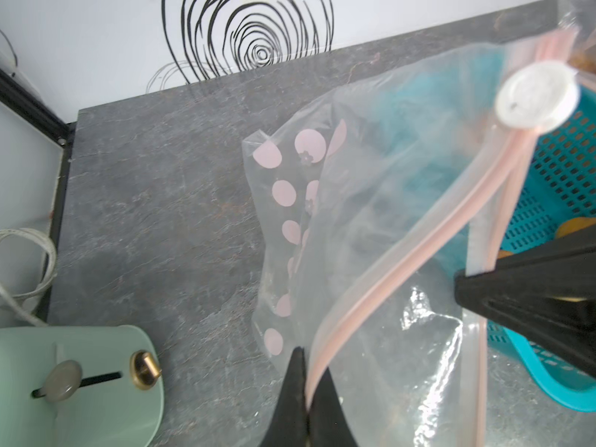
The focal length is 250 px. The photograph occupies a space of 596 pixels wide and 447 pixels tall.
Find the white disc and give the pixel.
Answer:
(535, 97)

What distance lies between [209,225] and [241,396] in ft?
0.726

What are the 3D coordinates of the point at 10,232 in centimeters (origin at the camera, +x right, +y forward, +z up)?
(-39.7, 35.8, -1.1)

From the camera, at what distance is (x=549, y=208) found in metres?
0.349

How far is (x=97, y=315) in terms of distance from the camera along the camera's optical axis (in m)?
0.348

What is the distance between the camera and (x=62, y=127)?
0.513 meters

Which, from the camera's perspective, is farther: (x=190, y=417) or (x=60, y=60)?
(x=60, y=60)

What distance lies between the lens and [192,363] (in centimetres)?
31.5

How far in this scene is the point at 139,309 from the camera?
0.347 m

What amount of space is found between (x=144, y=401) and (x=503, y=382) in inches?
15.61

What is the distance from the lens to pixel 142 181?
430 millimetres

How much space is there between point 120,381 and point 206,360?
3.62 inches

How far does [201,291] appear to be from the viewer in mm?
349

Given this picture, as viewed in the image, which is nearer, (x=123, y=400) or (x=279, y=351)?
(x=123, y=400)

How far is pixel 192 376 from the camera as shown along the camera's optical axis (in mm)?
310

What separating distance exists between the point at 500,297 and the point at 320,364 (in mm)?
110

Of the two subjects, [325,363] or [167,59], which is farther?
[167,59]

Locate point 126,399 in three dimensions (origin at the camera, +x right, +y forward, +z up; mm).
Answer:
(-165, 244, -159)
